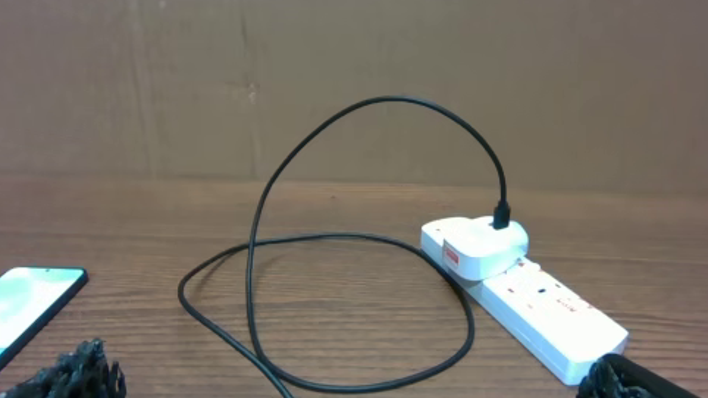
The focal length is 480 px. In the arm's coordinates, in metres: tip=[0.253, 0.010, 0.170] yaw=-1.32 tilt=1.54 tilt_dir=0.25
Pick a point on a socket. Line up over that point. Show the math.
Socket: at (542, 315)
Where the gripper would land: below the image
Offset right in the image ≈ 0.135 m
Offset up in the image ≈ 0.210 m
Image right, in the arm's axes = (cos(yaw), sin(yaw)) = (cos(-1.32), sin(-1.32)) = (0.248, -0.969)
Image up, in the arm's axes = (-sin(yaw), cos(yaw)) = (0.969, 0.248)
Move = offset right × image right + offset up × image up = 0.135 × (0.248, -0.969) + 0.210 × (0.969, 0.248) = (0.237, -0.079) m
Target = tip + move = (0.253, 0.010) + (0.237, -0.079) = (0.490, -0.069) m
Length of the move = √(0.237² + (-0.079)²) = 0.250 m
Lined up before moving (within 0.02 m)? 0.250 ≥ 0.02, so no
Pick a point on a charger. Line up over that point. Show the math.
Charger: at (486, 245)
Where the gripper would land: below the image
Offset right in the image ≈ 0.102 m
Offset up in the image ≈ 0.262 m
Image right, in the arm's axes = (cos(yaw), sin(yaw)) = (cos(-1.32), sin(-1.32)) = (0.248, -0.969)
Image up, in the arm's axes = (-sin(yaw), cos(yaw)) = (0.969, 0.248)
Move = offset right × image right + offset up × image up = 0.102 × (0.248, -0.969) + 0.262 × (0.969, 0.248) = (0.279, -0.034) m
Target = tip + move = (0.253, 0.010) + (0.279, -0.034) = (0.532, -0.024) m
Length of the move = √(0.279² + (-0.034)²) = 0.281 m
Lined up before moving (within 0.02 m)? 0.281 ≥ 0.02, so no
